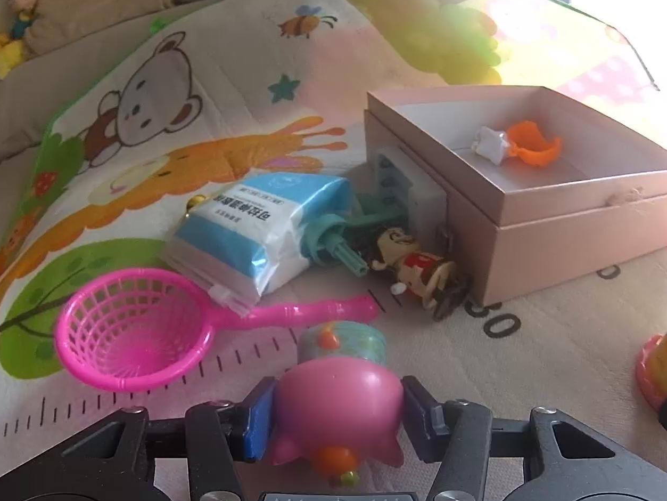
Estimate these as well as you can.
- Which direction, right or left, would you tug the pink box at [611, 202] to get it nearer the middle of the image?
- left
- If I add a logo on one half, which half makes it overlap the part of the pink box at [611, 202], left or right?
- right
